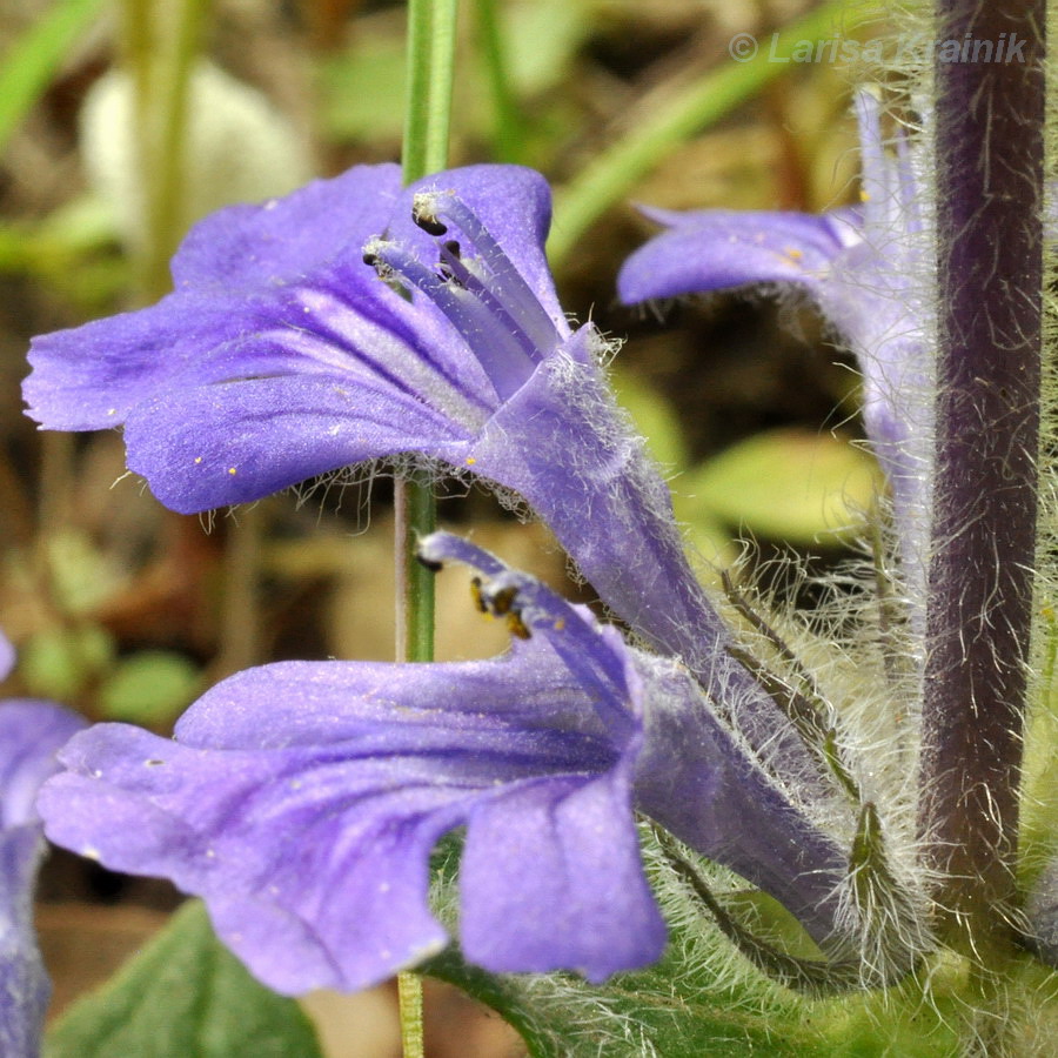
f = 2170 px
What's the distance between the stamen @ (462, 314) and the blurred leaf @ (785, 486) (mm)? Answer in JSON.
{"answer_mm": 36}
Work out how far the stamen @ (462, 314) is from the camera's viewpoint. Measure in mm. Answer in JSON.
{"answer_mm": 47}
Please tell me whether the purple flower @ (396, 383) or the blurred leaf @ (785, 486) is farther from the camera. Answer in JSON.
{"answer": "blurred leaf"}
